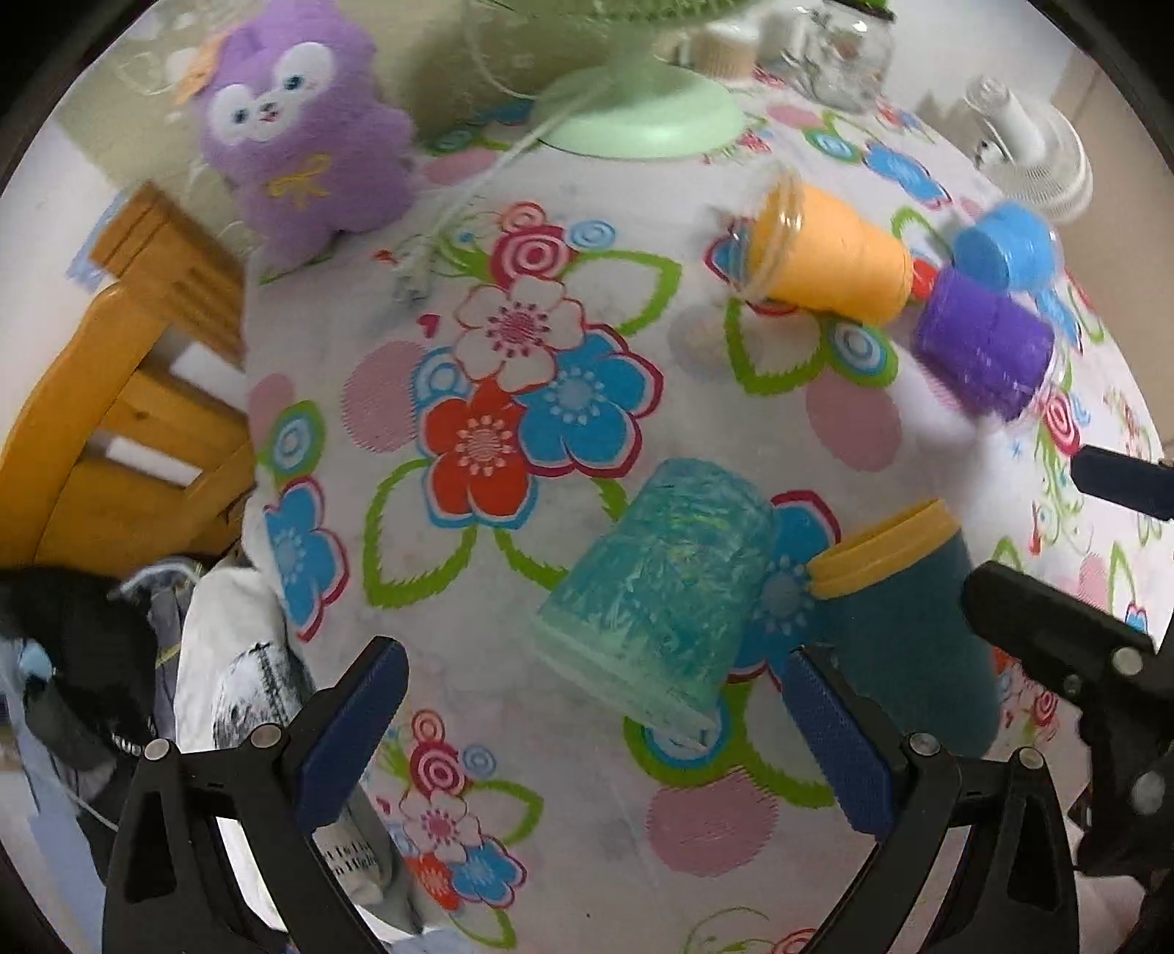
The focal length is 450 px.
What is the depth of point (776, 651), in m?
0.17
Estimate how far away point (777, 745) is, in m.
0.16
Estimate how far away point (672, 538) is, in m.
0.13
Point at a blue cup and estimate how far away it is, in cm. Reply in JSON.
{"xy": [886, 591], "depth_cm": 12.4}
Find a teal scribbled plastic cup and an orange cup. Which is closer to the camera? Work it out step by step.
Teal scribbled plastic cup: pixel (646, 621), depth ≈ 11.7 cm
Orange cup: pixel (813, 253), depth ≈ 15.2 cm
Comparison: 11.7 < 15.2
Closer: teal scribbled plastic cup
